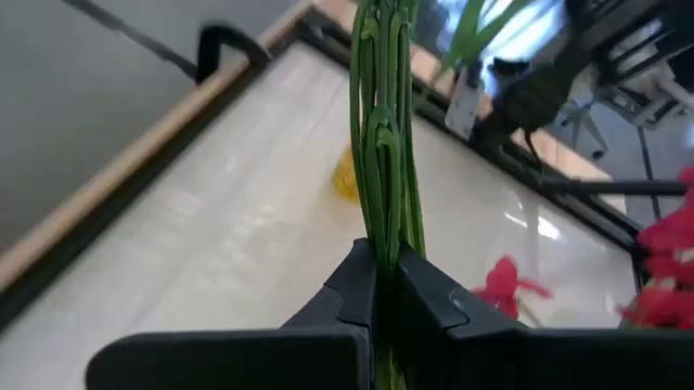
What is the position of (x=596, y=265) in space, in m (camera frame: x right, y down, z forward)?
(0.422, 0.115, 0.595)

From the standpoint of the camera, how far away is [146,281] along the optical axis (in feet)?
1.080

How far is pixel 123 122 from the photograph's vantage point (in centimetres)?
130.6

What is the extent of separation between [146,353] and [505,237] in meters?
0.572

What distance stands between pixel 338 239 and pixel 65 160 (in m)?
1.215

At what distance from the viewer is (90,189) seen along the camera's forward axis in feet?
1.104

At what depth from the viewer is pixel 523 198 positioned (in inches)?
23.73

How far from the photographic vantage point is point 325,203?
44.7 centimetres

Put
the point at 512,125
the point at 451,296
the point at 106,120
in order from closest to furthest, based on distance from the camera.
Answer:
1. the point at 451,296
2. the point at 512,125
3. the point at 106,120

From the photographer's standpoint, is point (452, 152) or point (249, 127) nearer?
point (249, 127)

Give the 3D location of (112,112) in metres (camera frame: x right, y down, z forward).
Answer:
(-0.899, -0.327, 1.313)

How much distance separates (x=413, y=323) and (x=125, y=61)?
5.782 ft

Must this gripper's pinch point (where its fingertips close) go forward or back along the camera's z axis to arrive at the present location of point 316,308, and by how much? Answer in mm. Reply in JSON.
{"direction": "back", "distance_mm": 44}

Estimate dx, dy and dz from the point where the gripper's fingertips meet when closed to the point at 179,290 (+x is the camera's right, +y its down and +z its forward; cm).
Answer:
(-17.5, 7.0, 22.7)

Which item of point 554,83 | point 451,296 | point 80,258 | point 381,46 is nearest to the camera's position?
point 451,296

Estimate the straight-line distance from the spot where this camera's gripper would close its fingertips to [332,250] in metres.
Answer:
0.314

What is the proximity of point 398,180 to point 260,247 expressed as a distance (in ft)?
1.045

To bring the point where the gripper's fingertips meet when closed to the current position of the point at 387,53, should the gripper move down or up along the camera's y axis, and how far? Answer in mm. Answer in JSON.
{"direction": "up", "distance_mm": 59}

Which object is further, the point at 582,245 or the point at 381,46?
the point at 582,245

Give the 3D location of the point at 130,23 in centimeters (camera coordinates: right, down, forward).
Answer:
(-96.9, -77.4, 153.1)

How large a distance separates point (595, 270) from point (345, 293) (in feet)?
2.205

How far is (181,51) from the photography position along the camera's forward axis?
1556 mm

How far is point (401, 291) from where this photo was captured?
3.27 inches

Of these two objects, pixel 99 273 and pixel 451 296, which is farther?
pixel 99 273

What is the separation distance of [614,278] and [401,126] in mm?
685

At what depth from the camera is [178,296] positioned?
1.094ft

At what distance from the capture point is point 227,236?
0.379 m
